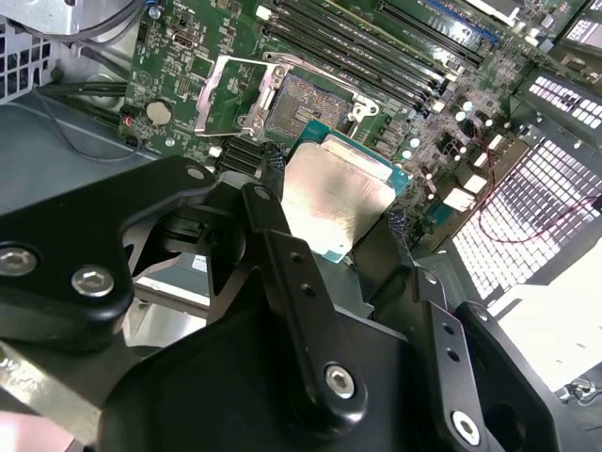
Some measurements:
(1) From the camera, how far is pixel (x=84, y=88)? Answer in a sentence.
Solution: The distance between the lens and pixel (x=84, y=88) is 31.0 cm.
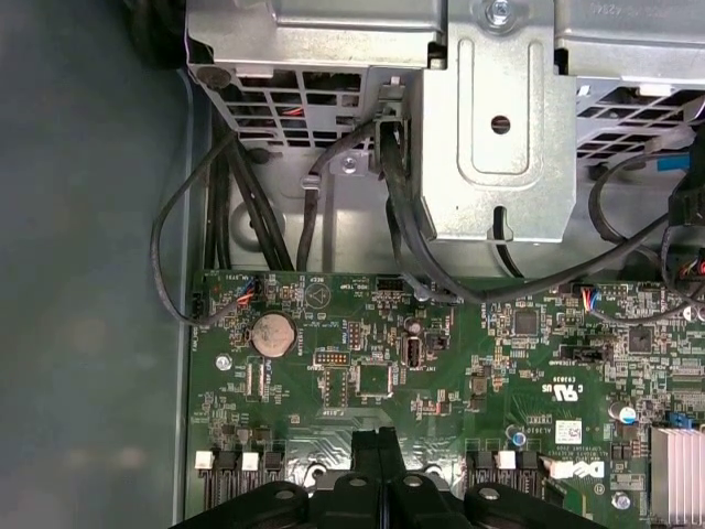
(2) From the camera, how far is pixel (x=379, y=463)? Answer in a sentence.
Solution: The distance between the lens and pixel (x=379, y=463) is 12.7 cm.
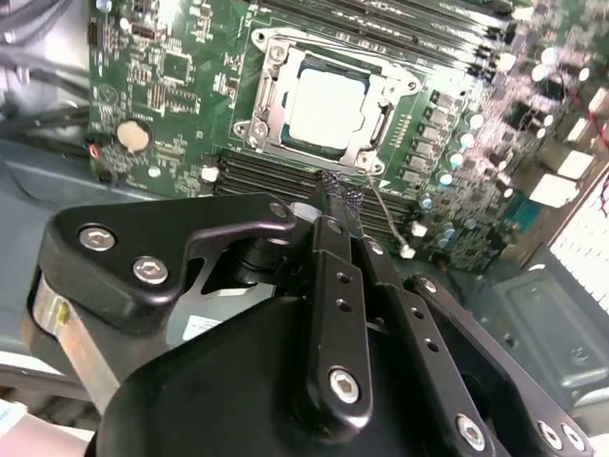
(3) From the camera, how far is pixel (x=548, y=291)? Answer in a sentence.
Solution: The distance between the lens and pixel (x=548, y=291) is 22.1 cm.
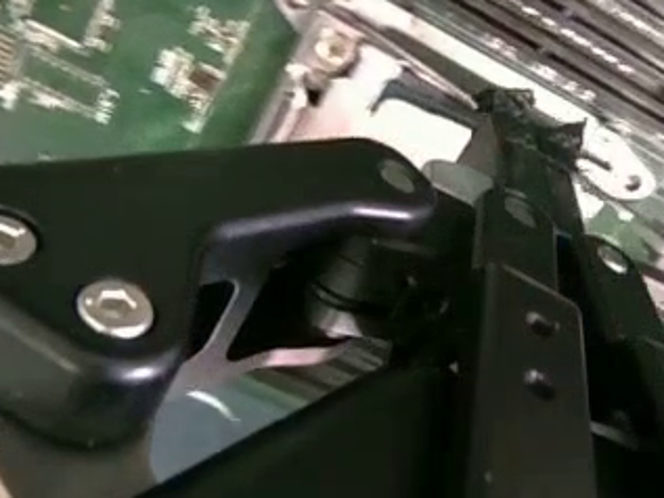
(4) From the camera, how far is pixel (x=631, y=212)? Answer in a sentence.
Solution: The distance between the lens and pixel (x=631, y=212) is 20.7 cm.
